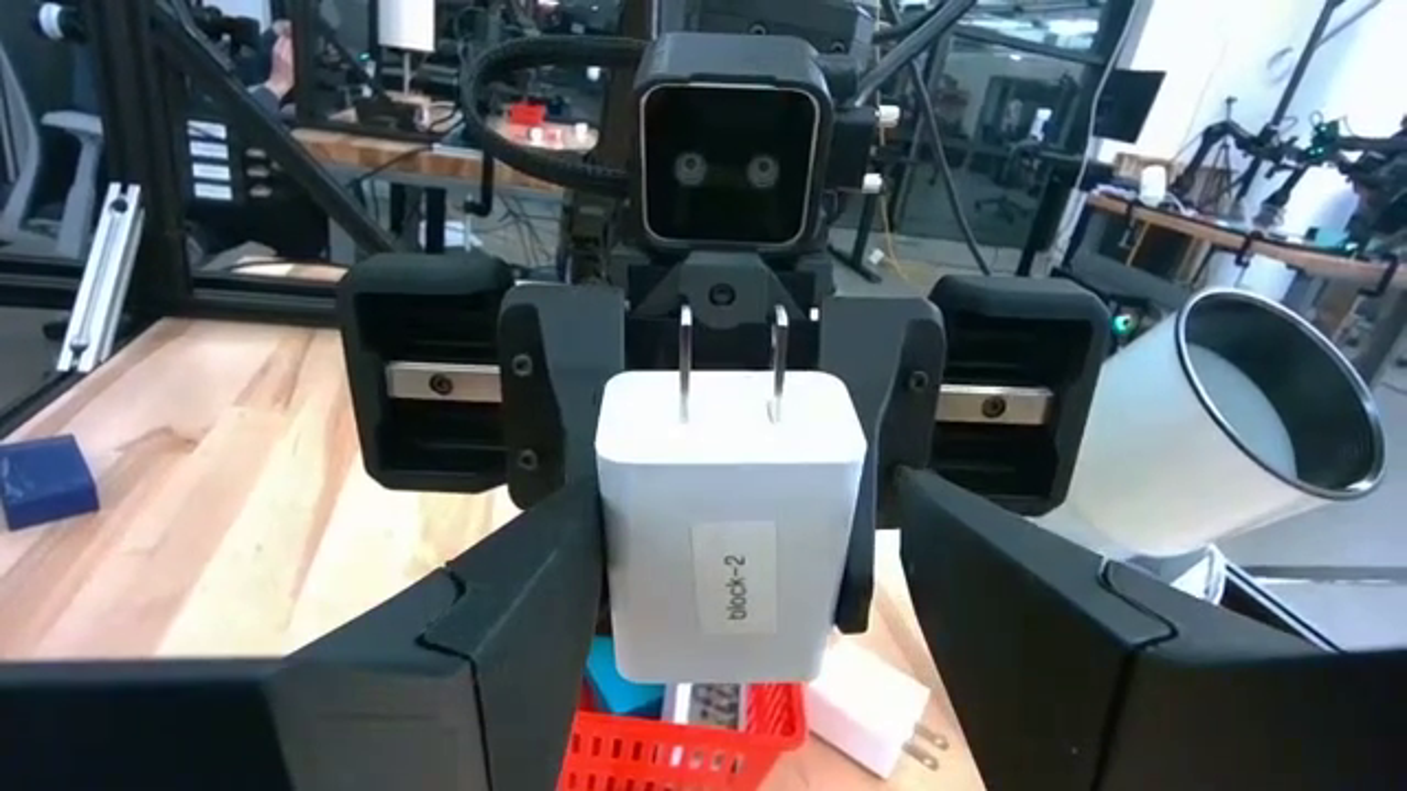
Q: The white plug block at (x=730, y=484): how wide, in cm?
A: 3.4 cm.
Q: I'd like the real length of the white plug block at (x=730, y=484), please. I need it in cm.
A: 4.9 cm.
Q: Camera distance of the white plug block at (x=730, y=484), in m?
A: 0.096 m.
